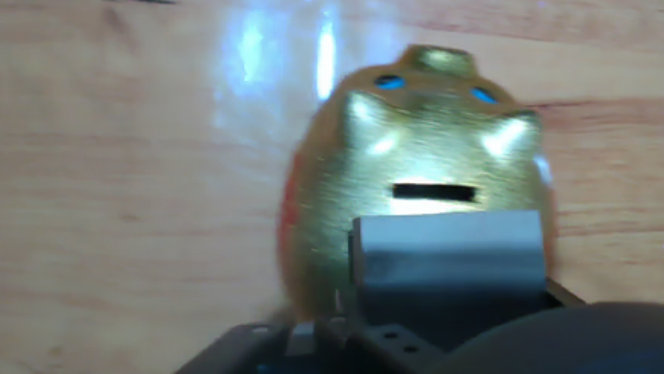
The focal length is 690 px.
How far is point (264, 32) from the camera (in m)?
0.41
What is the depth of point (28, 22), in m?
0.40
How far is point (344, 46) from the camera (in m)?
0.41
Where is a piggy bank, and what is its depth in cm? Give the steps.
Pixel: (420, 144)
Edges: (282, 206), (541, 128)
Apparent size = sqrt((541 - 282)^2 + (206 - 128)^2) = 270 px
True size ≈ 12.1 cm
Distance = focal length * true size / apparent size = 690 * 12.1 / 270 = 30.9 cm
